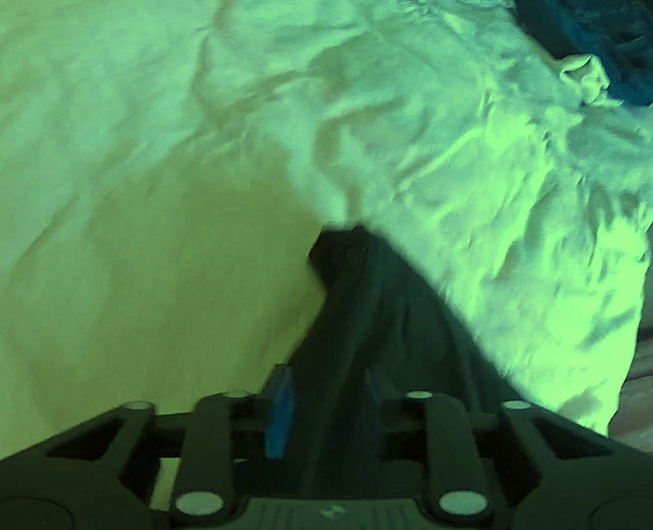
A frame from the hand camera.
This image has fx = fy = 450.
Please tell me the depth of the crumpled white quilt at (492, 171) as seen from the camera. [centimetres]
39.6 centimeters

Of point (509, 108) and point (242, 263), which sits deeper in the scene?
Point (509, 108)

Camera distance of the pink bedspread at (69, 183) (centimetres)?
25.0 centimeters

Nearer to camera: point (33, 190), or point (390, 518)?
Point (390, 518)

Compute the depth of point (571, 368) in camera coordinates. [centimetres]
35.0 centimeters

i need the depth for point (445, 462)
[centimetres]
6.8 centimeters

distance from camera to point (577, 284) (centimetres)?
39.1 centimeters

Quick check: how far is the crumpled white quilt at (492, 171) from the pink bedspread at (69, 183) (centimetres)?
34.9 centimeters

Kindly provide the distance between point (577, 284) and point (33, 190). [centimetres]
45.7 centimeters

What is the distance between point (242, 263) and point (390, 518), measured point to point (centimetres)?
23.2 centimeters

